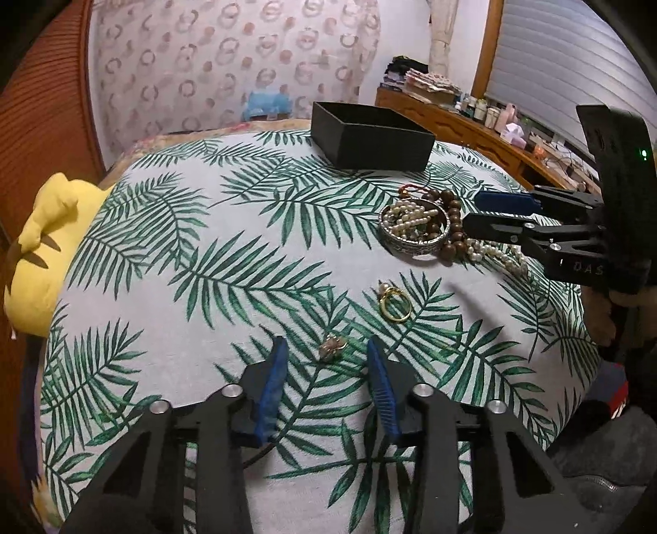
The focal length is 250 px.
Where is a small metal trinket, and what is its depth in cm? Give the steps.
Position in the image: (331, 347)
Edges: (322, 362), (338, 336)
Apparent span = sqrt((338 - 322)**2 + (362 - 336)**2) = 31 px
Physical span ~ 1.6 cm
Distance = focal length * physical span / apparent span = 250 * 1.6 / 31 = 12.9 cm
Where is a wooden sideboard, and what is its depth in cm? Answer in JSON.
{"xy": [450, 127], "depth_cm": 127.3}
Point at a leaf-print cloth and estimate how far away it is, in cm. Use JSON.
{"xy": [224, 245], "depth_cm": 17.2}
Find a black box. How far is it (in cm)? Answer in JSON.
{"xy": [357, 136], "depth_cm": 23.6}
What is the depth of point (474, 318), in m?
0.16
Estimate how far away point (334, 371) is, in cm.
12.5
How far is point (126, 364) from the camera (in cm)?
10.5
